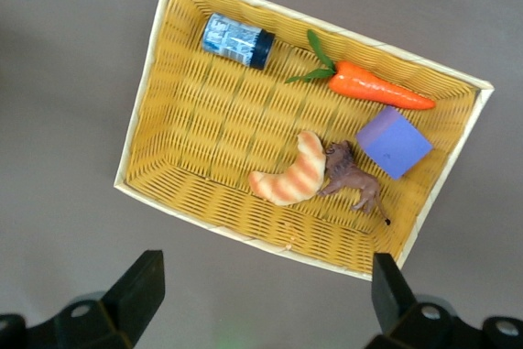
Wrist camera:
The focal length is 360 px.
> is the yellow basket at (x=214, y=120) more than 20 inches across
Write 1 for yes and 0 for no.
0
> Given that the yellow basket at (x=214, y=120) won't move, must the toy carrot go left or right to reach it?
Left.
